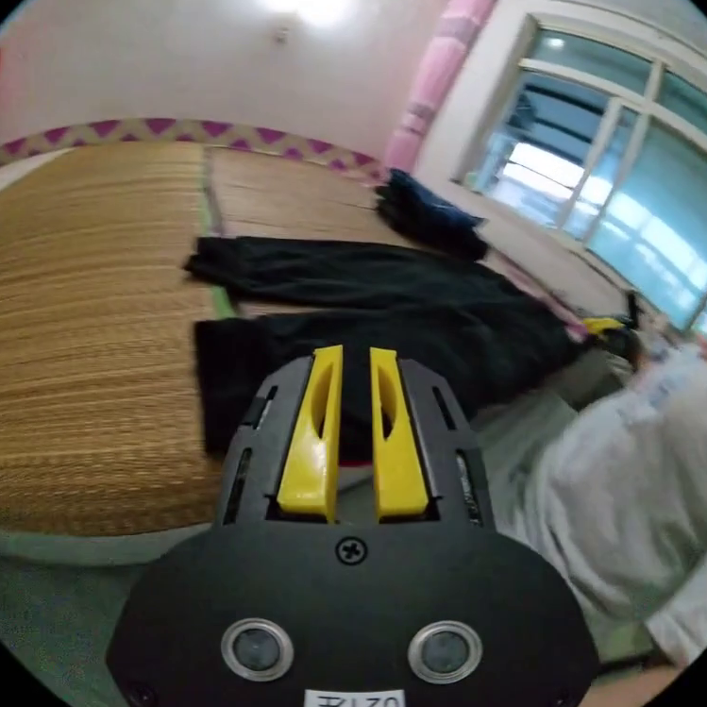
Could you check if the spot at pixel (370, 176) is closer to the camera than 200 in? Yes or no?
yes
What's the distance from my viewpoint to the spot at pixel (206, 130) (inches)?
54.3 in
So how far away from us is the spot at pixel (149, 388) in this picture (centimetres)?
21.2 cm
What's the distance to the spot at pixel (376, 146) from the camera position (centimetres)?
205.6 cm
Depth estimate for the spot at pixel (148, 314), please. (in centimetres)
26.8 cm
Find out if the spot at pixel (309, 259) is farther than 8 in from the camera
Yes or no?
yes
